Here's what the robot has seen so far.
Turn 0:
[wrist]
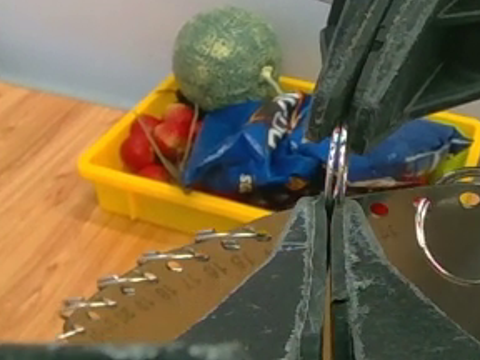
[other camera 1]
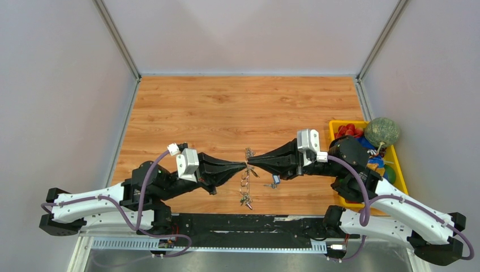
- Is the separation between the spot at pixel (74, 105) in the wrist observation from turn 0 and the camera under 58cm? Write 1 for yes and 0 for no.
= 0
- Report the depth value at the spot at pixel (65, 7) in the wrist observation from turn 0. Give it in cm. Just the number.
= 95
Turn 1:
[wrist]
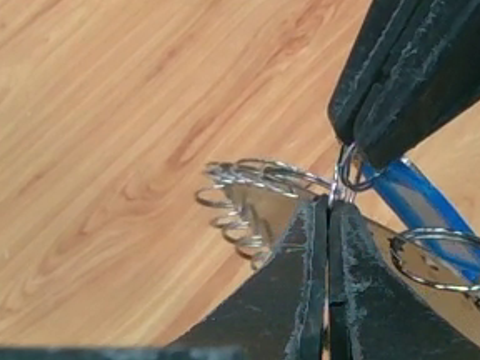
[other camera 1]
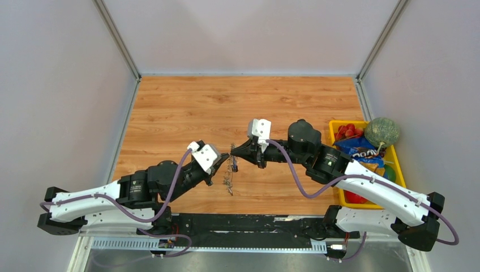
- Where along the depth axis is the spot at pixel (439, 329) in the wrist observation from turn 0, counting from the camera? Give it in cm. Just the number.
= 8
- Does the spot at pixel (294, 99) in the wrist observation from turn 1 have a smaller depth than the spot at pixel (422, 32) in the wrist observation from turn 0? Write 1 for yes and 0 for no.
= 0
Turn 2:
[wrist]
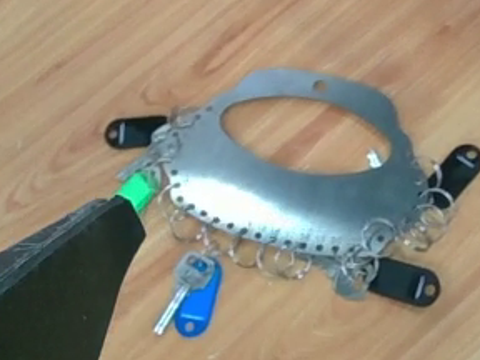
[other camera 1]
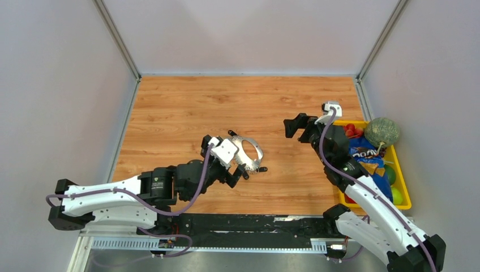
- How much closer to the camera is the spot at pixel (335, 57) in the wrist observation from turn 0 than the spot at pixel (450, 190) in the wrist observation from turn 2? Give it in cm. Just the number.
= 27
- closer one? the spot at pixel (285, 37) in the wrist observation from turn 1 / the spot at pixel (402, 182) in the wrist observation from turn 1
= spot at pixel (402, 182) in the wrist observation from turn 1
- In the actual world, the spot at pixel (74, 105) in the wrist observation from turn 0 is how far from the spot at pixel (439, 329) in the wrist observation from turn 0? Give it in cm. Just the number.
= 89
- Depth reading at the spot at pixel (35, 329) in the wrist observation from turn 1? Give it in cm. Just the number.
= 51
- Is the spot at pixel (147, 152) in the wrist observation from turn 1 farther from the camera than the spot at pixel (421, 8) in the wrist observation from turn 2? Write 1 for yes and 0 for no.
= 1
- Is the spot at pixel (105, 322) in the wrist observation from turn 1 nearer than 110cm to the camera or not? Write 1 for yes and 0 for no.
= 1
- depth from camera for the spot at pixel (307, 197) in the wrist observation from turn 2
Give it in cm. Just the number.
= 44
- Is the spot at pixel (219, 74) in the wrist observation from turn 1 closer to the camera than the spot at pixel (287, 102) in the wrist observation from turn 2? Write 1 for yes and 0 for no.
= 0
